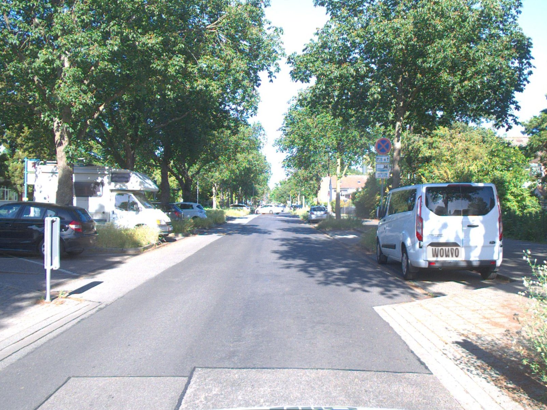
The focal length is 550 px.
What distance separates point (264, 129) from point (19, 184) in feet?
122

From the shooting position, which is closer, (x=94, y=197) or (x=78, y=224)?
(x=78, y=224)

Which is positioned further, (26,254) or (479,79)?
(479,79)

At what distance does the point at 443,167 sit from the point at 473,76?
59.1 feet

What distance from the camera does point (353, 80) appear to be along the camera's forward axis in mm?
20423

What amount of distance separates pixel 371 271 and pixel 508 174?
19474mm

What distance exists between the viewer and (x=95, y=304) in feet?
28.5

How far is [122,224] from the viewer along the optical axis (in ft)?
69.2

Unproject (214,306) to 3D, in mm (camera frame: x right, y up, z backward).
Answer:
(-893, -1469, -8406)

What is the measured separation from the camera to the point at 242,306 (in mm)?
8448

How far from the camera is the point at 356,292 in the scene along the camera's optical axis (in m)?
9.95

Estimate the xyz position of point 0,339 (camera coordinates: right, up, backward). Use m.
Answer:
(-3.11, -1.46, -6.37)

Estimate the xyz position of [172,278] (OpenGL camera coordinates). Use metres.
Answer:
(-2.10, -1.46, -11.50)

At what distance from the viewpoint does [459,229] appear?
36.1ft

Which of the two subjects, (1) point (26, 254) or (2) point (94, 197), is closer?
(1) point (26, 254)

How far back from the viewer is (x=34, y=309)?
8.16 metres

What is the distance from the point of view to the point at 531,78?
790 inches

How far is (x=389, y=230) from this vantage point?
45.3ft

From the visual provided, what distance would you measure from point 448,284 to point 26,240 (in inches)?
414

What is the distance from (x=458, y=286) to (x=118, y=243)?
429 inches

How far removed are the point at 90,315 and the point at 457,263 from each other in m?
7.01

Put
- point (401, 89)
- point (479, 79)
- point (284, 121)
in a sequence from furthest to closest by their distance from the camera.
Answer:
point (284, 121)
point (401, 89)
point (479, 79)

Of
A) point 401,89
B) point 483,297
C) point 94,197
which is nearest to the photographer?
point 483,297
